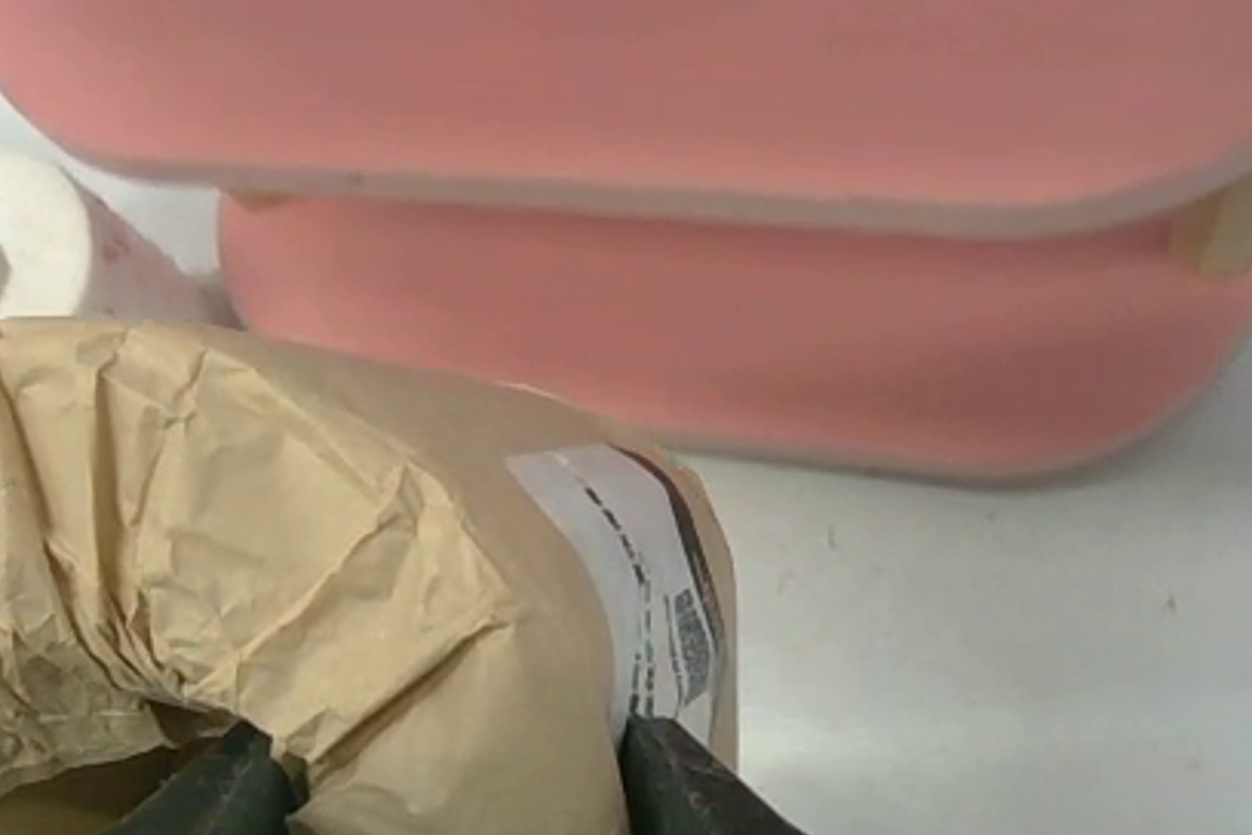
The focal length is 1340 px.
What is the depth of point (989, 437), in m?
0.444
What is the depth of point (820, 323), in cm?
47.2
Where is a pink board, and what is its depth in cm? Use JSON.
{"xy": [940, 357], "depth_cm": 45.6}
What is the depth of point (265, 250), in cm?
55.4
